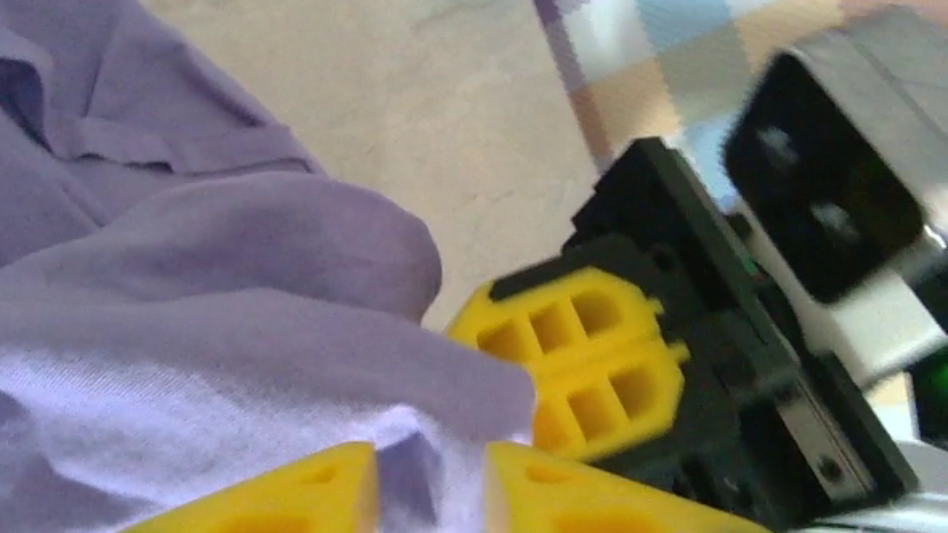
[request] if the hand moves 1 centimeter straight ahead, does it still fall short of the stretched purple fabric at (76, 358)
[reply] Yes
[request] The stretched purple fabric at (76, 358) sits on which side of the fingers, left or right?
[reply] left
